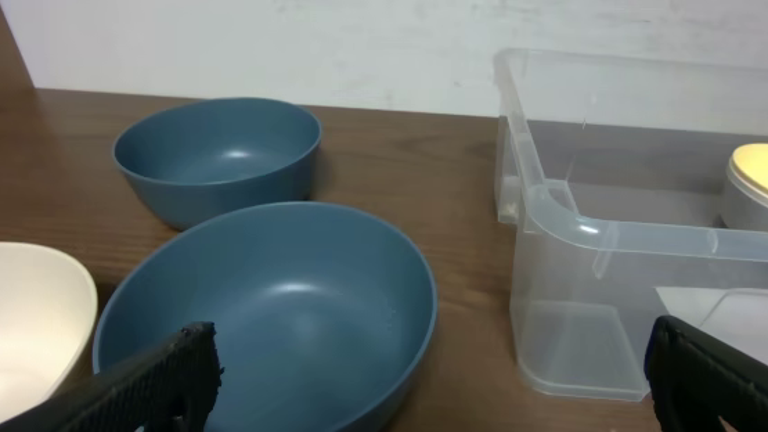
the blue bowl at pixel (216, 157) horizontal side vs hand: Left
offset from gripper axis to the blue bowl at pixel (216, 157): 214 mm to the left / 106 mm down
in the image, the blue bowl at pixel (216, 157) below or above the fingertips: Above
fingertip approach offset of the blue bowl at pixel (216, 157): 354 mm
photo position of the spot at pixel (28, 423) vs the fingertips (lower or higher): Lower
